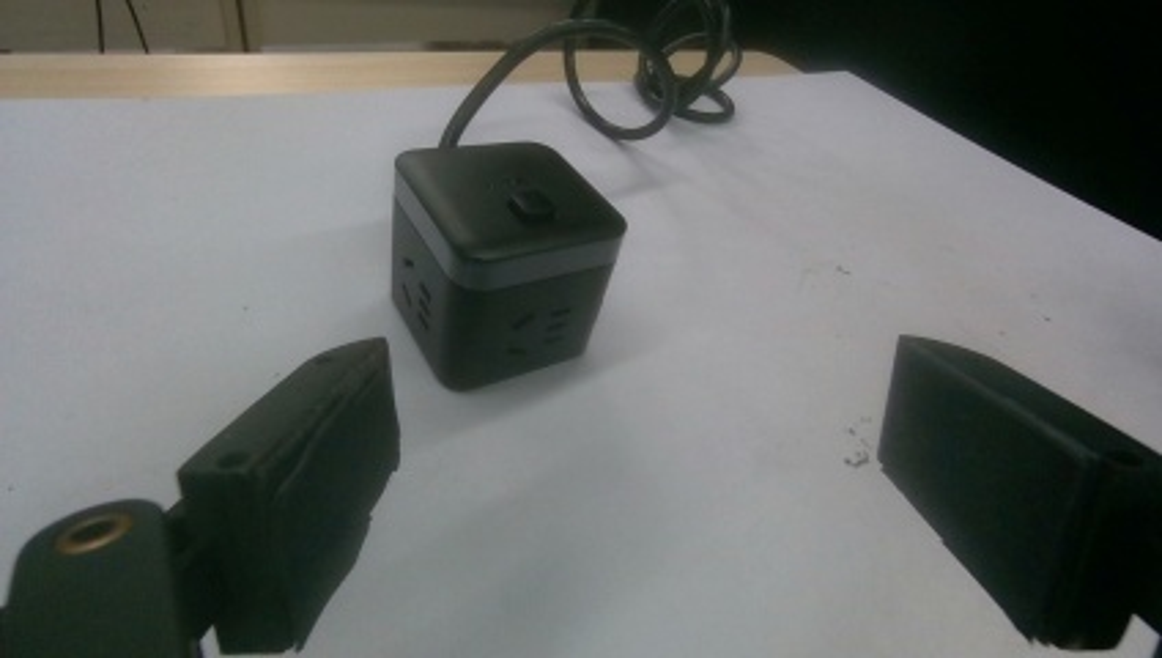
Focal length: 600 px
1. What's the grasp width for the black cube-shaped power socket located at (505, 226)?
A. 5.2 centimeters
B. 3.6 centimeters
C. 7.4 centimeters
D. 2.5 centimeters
C. 7.4 centimeters
